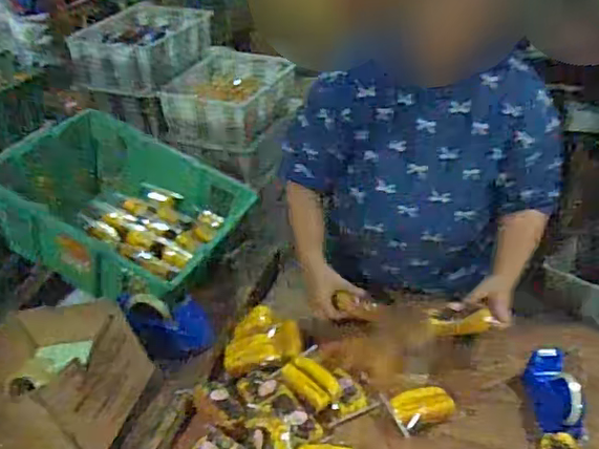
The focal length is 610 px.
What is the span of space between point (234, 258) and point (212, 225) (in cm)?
15.6

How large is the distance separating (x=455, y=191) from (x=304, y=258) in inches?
13.34

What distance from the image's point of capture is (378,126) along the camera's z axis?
131.3cm

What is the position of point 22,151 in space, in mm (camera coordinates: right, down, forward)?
(-526, -134, 1155)

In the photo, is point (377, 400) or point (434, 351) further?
point (434, 351)

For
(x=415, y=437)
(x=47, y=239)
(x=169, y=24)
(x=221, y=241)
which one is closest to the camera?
(x=415, y=437)

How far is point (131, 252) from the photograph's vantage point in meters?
1.280

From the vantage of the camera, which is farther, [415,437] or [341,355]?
[341,355]

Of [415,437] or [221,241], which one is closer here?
[415,437]

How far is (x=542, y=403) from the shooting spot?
3.430 ft

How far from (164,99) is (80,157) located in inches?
34.79

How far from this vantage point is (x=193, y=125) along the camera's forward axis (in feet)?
7.107

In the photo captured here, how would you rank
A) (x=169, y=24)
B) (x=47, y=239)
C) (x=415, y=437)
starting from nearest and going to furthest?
1. (x=415, y=437)
2. (x=47, y=239)
3. (x=169, y=24)

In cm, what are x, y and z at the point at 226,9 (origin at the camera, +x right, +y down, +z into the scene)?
(-28.8, -79.5, 246.8)

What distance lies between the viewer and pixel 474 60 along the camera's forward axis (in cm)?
180.1

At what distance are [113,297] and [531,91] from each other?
93.3cm

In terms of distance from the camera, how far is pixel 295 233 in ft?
4.330

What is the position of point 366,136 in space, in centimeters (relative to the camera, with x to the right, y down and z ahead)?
(13.6, -17.3, 132.3)

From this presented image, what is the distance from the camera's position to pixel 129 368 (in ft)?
3.422

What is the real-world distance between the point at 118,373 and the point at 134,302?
0.215m

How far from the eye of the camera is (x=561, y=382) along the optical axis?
3.426 ft

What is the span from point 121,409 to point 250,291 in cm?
38.6

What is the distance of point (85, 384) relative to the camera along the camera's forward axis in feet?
3.087
